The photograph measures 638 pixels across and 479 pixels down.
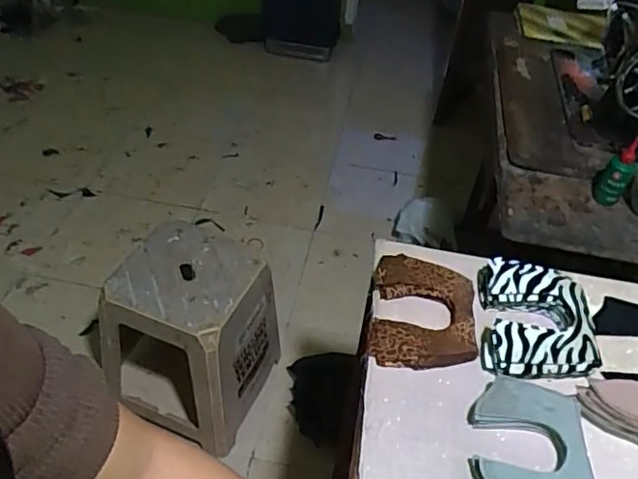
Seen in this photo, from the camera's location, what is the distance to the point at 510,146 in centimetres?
103.1

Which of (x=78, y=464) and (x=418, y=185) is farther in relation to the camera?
(x=418, y=185)

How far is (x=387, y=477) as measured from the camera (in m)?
0.59

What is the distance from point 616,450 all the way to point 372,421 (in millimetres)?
264

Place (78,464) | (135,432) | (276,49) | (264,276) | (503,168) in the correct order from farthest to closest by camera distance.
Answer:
(276,49)
(264,276)
(503,168)
(135,432)
(78,464)

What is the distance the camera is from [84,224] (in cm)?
180.6

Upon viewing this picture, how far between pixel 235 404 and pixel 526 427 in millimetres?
735

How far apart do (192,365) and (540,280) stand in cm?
69.0

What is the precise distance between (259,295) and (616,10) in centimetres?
90.3

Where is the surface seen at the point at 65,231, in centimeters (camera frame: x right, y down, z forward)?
(-77.1, -2.5, 175.1)

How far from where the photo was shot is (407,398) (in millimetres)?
663

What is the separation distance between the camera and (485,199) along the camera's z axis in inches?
67.21

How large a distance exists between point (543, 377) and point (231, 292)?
67.9 cm

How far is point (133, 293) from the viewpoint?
115.6 cm

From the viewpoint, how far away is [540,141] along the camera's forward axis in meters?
1.01

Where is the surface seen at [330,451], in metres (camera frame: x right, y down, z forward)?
(0.027, 0.494, 1.344)

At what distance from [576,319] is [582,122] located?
1.551 feet

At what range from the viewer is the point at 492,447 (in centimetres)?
62.7

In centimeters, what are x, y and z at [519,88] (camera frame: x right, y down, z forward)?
(40.1, -30.2, 115.1)

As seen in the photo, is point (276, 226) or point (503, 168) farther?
point (276, 226)

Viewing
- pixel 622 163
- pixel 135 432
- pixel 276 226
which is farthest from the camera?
pixel 276 226

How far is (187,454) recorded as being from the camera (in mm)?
387

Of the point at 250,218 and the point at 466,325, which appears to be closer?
the point at 466,325
